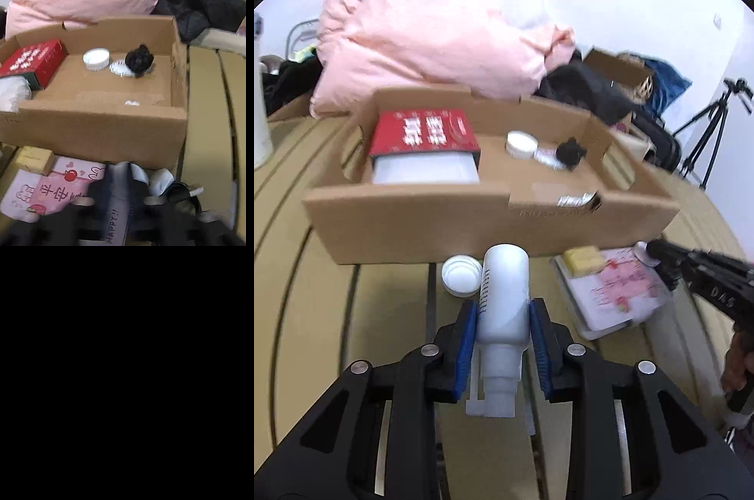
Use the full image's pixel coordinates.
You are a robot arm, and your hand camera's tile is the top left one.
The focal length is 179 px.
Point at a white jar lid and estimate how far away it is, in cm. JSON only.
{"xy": [96, 59], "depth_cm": 26.0}
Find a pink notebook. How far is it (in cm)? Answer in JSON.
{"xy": [51, 190], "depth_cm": 13.0}
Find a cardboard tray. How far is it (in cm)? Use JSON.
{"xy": [91, 129], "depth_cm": 12.3}
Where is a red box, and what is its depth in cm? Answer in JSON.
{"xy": [34, 61], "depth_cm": 25.0}
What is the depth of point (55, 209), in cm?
11.7
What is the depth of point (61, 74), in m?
0.27
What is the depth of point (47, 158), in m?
0.14
